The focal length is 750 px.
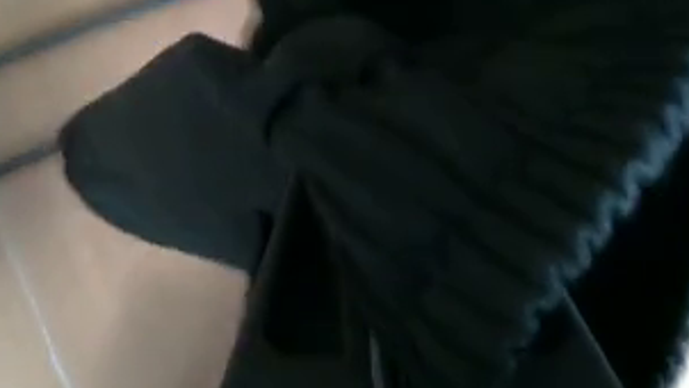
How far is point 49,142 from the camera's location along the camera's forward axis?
116.7 centimetres

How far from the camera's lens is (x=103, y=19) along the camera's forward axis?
1.20m

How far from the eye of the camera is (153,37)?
3.976 feet

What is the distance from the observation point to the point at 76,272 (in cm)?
115.2

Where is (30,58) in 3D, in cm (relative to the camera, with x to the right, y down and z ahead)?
(-50.0, -21.8, 117.4)

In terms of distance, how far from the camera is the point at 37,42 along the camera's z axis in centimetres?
117.9

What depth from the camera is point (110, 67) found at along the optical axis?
119.6 cm

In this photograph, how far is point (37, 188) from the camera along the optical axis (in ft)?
3.79

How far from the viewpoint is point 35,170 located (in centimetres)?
115.8

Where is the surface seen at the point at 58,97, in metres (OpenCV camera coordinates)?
(-0.455, -0.156, 1.176)

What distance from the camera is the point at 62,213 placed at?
115.9 centimetres
